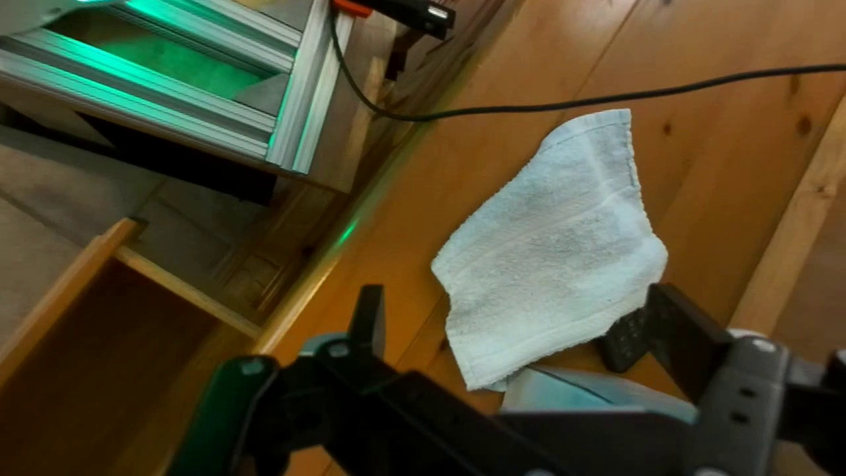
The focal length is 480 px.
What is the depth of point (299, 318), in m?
0.317
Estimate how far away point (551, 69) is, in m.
0.397
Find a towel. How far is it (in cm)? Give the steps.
Position in the image: (548, 251)
Edges: (510, 180), (596, 337)
Apparent size = sqrt((596 - 510)^2 + (337 - 180)^2) = 179 px
Real size ≈ 13.7 cm
Distance from the camera = focal length * real size / apparent size = 480 * 13.7 / 179 = 36.7 cm
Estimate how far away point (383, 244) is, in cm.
33.9
